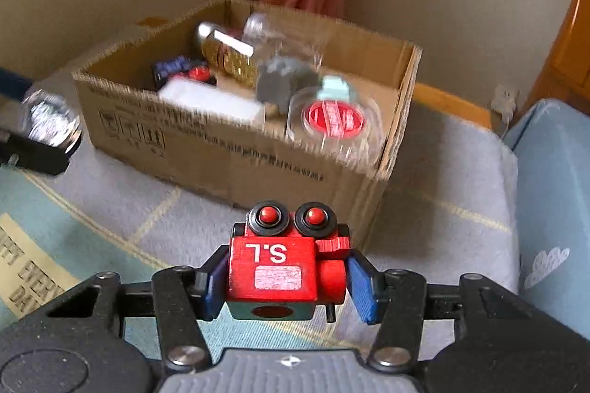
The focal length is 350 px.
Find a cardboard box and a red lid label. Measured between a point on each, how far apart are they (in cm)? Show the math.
Cardboard box: pixel (246, 167), depth ~ 22.3 cm
Red lid label: pixel (331, 118), depth ~ 25.8 cm
Offset across the image ~ 7.0 cm
Depth offset = 25.8 - 22.3 = 3.5 cm
Straight-line distance = sqrt(offset across the image**2 + depth offset**2) = sqrt(7.0**2 + 3.5**2) = 7.8 cm
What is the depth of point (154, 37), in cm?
30.5
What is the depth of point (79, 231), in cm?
22.5
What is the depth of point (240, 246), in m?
0.12
